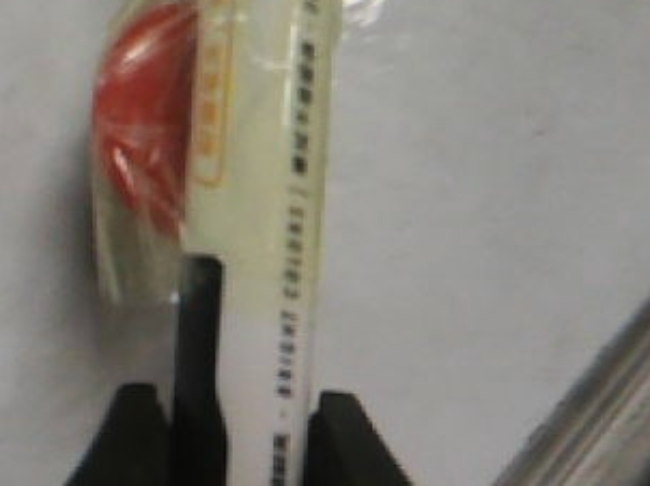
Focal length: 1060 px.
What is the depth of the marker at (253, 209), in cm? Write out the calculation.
Real span ≈ 1.4 cm
Opposite edges: (186, 204), (319, 214)
Span in pixels = √((319 - 186)² + (214 - 204)²) = 133 px
Depth = focal length · real span / span in pixels = 1060 · 1.4 / 133 = 11.2 cm
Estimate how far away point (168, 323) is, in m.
0.146
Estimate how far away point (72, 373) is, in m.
0.139
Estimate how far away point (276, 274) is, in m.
0.109
